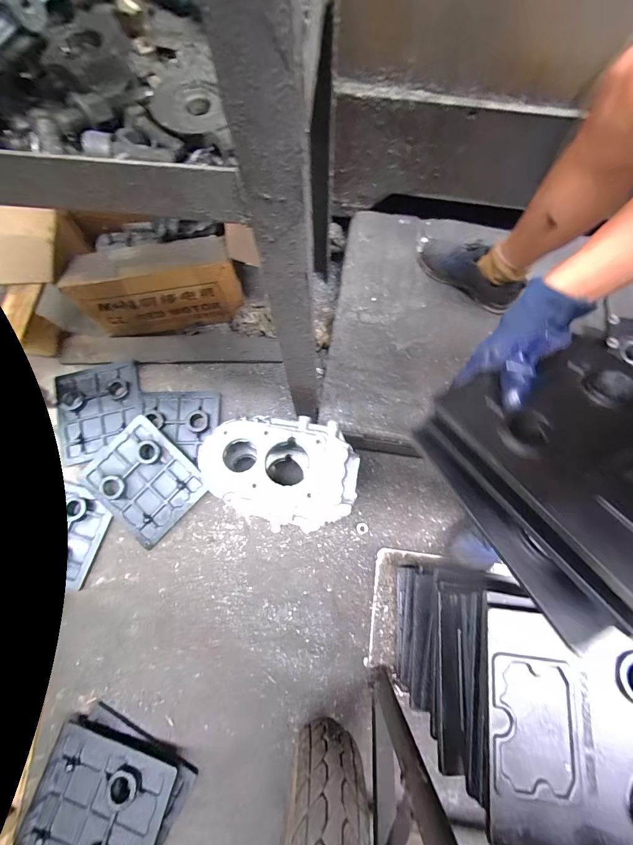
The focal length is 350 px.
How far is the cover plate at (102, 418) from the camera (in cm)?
88.4
